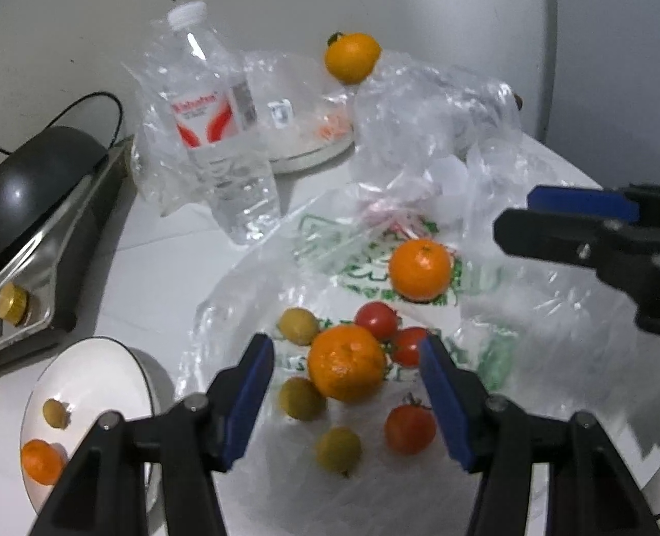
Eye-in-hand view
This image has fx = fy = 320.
| measured depth of the white bowl @ x=85, y=384 | 198 millimetres |
| point-to-point distance the surface at x=534, y=181–the surface at x=191, y=477 | 276 millimetres |
| estimated 3D distance, the flattened plastic bag @ x=357, y=486 to the white bowl @ x=85, y=384 | 235 millimetres |
| depth reading for the flattened plastic bag @ x=357, y=486 | 141 millimetres |
| the surface at x=191, y=477 observed depth | 50 millimetres |
| shallower of the surface at x=92, y=147 and the surface at x=412, y=153 | the surface at x=412, y=153 |
| shallower of the surface at x=297, y=62 and the surface at x=231, y=170 | the surface at x=231, y=170 |
